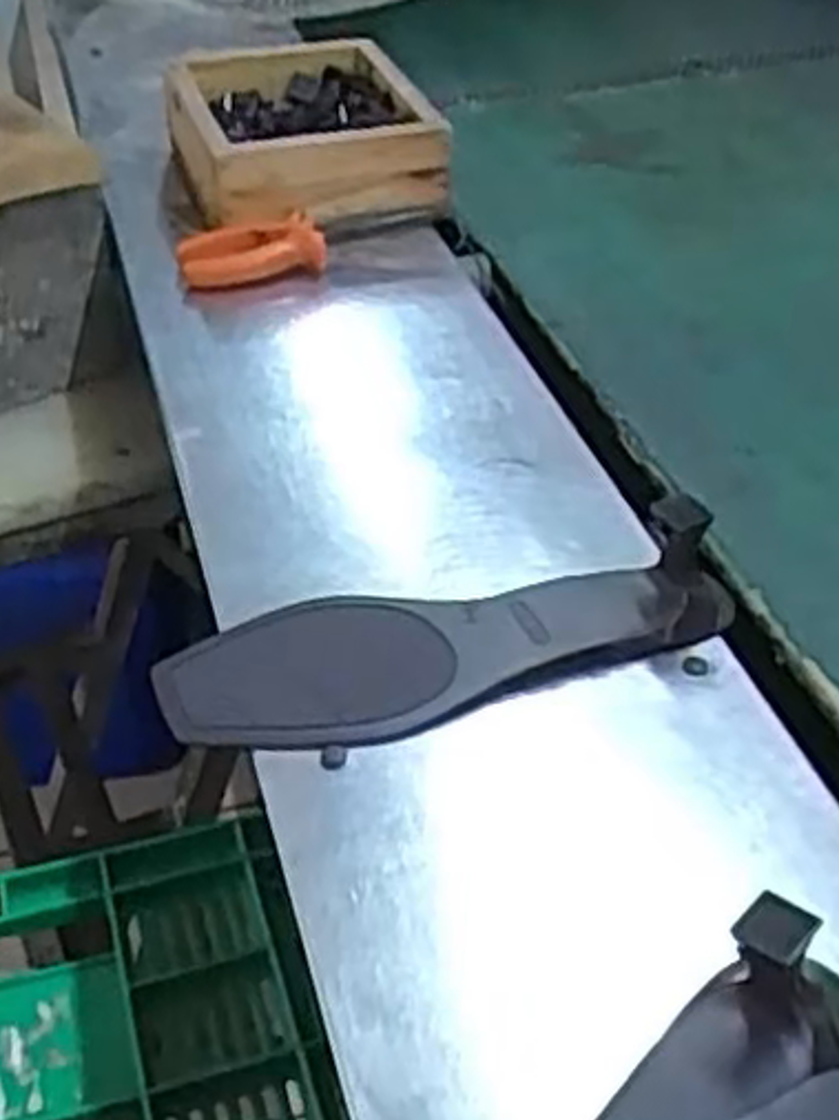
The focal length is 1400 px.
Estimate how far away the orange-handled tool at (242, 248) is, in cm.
84.1
